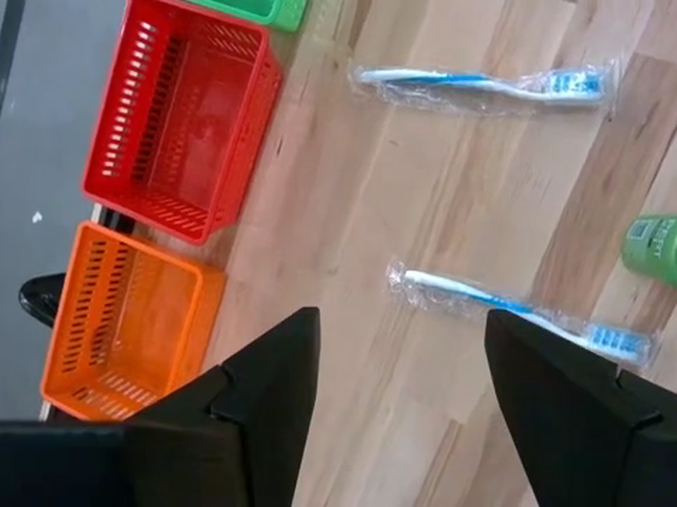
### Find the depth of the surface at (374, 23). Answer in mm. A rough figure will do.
Approx. 329 mm.

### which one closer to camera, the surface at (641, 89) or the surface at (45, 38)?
The surface at (641, 89).

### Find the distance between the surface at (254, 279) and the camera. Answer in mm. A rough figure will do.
Approx. 370 mm.

